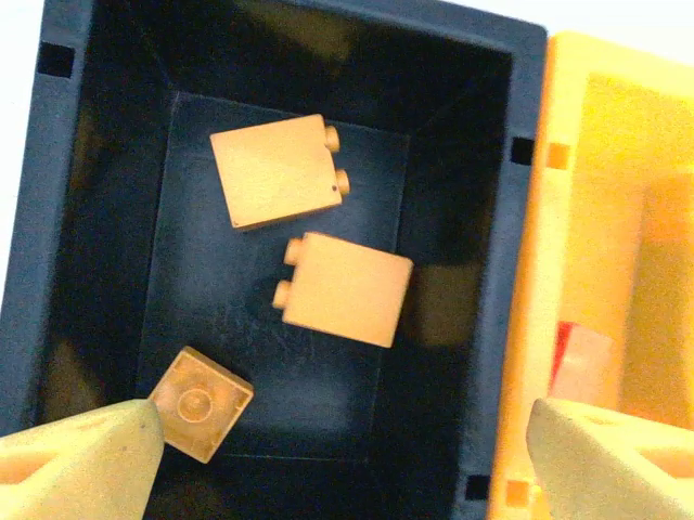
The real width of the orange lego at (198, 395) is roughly 3.1 cm.
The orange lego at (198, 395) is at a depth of 15.8 cm.
